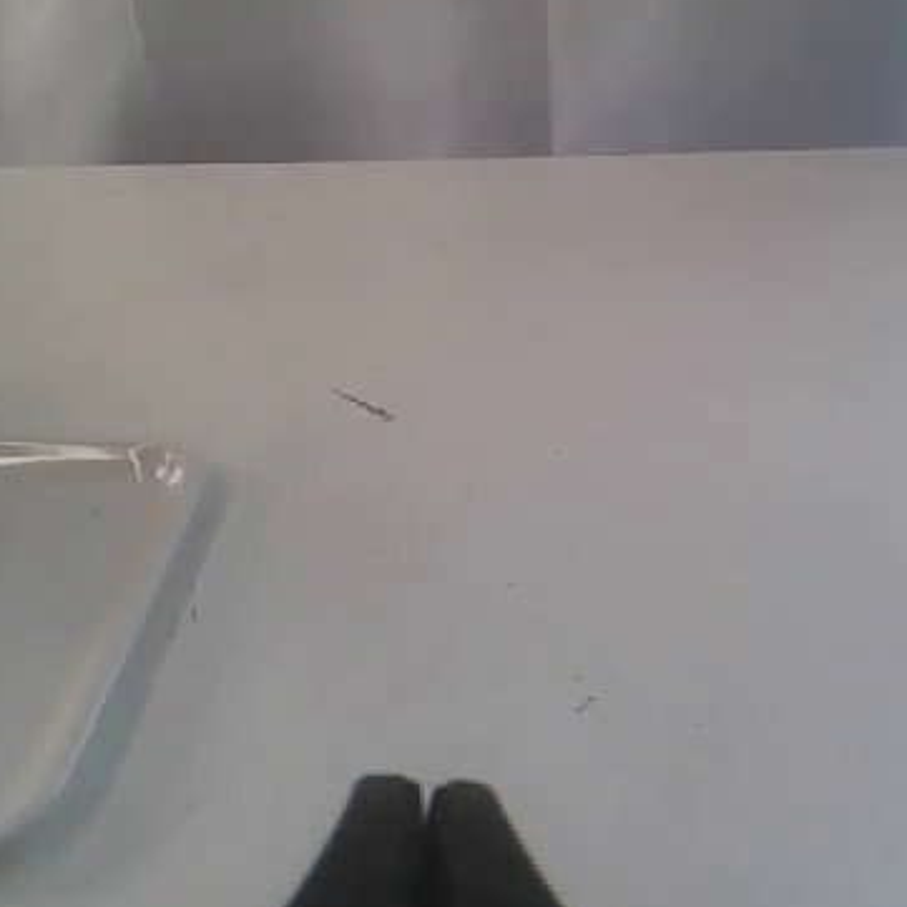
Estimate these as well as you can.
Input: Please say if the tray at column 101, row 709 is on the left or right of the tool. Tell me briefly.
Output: Left!
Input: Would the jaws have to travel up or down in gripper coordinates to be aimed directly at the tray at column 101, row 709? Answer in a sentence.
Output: Go down.
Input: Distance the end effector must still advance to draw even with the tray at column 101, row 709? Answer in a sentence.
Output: The tray at column 101, row 709 is 8.6 inches ahead.
